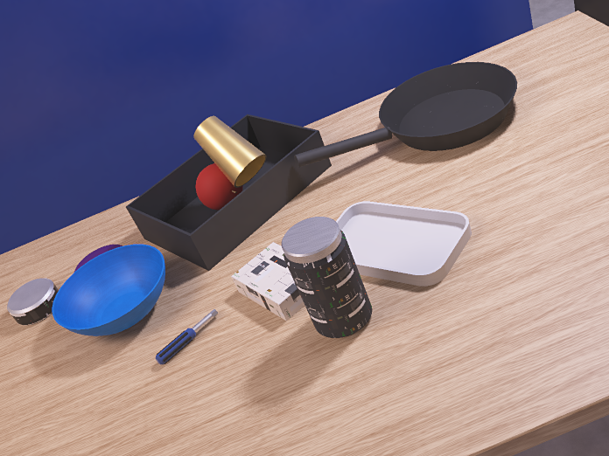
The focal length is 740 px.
The distance between the lens and the jar @ (326, 277) is 90.7 centimetres.
The distance from the camera to the box @ (269, 283) is 106.0 centimetres.
From where the picture was taken, the bowl @ (111, 291) is about 121.7 centimetres away.
The camera is separated from the surface at (203, 231) by 116.3 centimetres.
The screwdriver @ (183, 340) appears at a camera distance of 105.5 centimetres.
